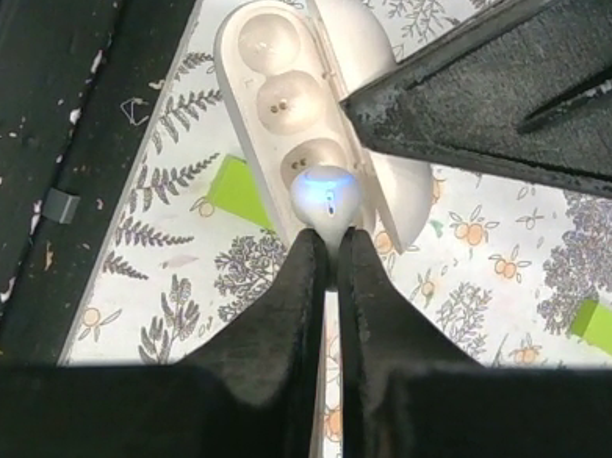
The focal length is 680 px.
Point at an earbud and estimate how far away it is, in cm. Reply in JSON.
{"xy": [323, 193], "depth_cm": 14.2}
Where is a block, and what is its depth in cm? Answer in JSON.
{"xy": [600, 325], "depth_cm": 43.6}
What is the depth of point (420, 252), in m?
0.388
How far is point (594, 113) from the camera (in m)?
0.142
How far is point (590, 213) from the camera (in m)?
0.439
